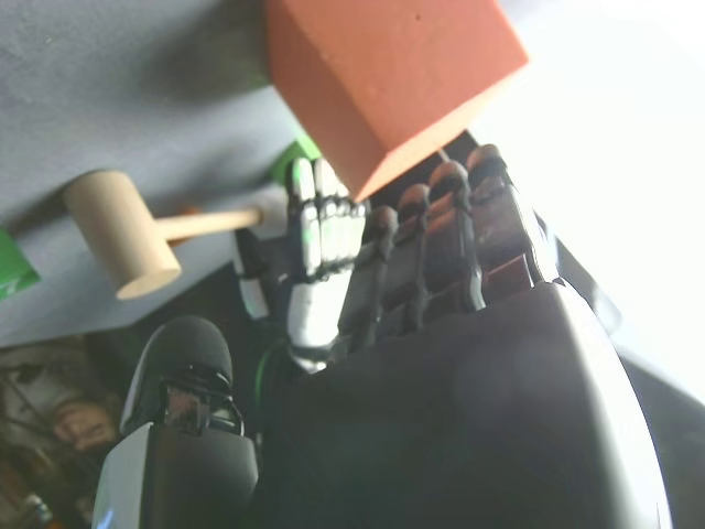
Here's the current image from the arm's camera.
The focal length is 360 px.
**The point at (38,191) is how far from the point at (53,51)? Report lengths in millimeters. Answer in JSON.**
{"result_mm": 101}

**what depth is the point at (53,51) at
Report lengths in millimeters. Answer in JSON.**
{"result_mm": 138}

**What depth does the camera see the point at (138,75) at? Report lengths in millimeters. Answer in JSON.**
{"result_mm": 178}

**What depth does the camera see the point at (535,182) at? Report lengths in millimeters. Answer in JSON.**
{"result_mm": 644}

